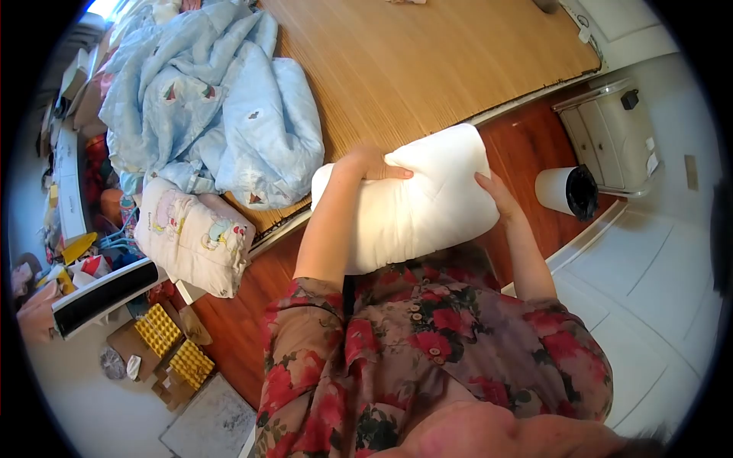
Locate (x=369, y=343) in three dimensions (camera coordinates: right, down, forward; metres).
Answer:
(0.000, 0.125, 0.259)

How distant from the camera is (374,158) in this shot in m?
0.40

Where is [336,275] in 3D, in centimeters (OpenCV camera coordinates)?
(-4.5, 5.1, 31.9)

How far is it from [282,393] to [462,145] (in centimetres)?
43.3

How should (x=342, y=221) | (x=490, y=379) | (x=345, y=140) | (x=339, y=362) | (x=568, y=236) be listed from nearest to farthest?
(x=490, y=379) < (x=339, y=362) < (x=342, y=221) < (x=345, y=140) < (x=568, y=236)

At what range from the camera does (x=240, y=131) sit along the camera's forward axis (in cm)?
43.2

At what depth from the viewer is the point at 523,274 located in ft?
1.22

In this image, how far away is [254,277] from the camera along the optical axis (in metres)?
1.16

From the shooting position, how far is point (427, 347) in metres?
0.24

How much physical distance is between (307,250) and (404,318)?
16.3 cm

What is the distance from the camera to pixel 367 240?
0.40m

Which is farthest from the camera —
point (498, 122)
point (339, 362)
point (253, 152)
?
point (498, 122)

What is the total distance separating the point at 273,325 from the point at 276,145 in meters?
0.35

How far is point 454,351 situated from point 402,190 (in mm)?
289

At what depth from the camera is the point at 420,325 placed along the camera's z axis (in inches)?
11.12

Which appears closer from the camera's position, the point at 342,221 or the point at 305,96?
the point at 342,221

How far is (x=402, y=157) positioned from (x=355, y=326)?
30.2 cm

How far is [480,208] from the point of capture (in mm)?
394

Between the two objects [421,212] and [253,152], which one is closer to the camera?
[421,212]

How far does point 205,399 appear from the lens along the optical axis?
1112 mm

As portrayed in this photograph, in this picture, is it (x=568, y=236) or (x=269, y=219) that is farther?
(x=568, y=236)

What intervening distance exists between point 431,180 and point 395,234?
11.2cm

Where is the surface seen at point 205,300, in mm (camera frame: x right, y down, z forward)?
(-1053, 398, 1202)
